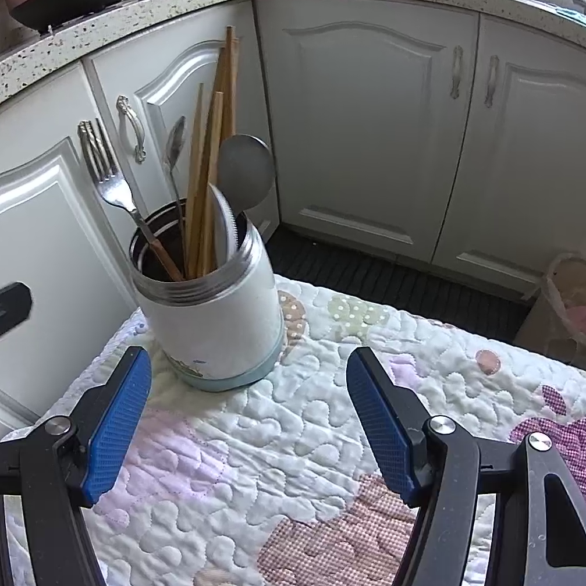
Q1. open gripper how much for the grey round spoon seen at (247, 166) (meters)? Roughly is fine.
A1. That'd be about 0.03 meters.

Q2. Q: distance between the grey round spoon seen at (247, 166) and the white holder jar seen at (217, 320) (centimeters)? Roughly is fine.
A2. About 9 centimeters, straight-line.

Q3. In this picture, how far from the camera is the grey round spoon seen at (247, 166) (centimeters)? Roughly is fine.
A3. About 20 centimeters.

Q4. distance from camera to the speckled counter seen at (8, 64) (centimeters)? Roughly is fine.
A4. Roughly 27 centimeters.

